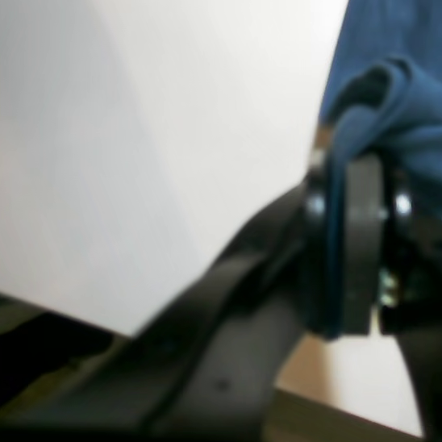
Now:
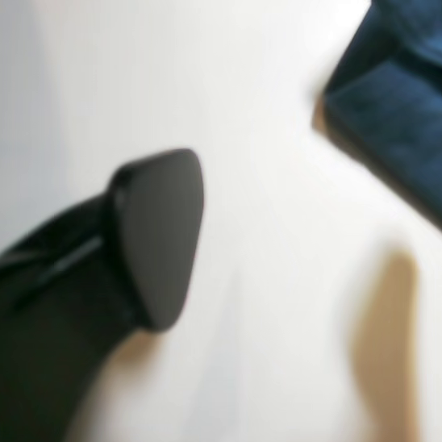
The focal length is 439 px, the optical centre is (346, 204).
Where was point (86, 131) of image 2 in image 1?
[152, 75]
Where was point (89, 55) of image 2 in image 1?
[143, 18]
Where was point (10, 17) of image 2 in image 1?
[84, 4]
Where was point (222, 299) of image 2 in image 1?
[269, 181]
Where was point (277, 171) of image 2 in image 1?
[293, 77]
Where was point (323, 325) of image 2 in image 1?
hidden
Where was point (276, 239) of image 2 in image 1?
[301, 130]
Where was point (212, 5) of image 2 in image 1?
out of view
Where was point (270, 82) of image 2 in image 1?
[276, 8]
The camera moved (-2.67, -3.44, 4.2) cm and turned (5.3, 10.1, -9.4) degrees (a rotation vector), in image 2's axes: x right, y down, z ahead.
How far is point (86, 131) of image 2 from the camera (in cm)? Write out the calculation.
Same point in image 1: (152, 75)
Lens distortion: small
Without the rotation = (152, 75) rotated by (-5.3, -10.1, 9.4) degrees = (81, 70)
Shift in y = 70 - 131 = -61 px
Pixels from centre = 70 - 204 = -134 px
Depth = (focal length * move down - pixels from centre * move ahead) / shift = (439 * (-3.44) - (-134) * 4.2) / (-61) = (-1510.16 - (-562.8)) / (-61) = -947.36 / (-61) = 15.5 cm
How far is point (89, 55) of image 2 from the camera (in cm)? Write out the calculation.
Same point in image 1: (143, 18)
Lens distortion: small
Without the rotation = (143, 18) rotated by (-5.3, -10.1, 9.4) degrees = (84, 10)
Shift in y = 10 - 55 = -45 px
Pixels from centre = 10 - 204 = -194 px
Depth = (focal length * move down - pixels from centre * move ahead) / shift = (439 * (-3.44) - (-194) * 4.2) / (-45) = (-1510.16 - (-814.8)) / (-45) = -695.36 / (-45) = 15.5 cm
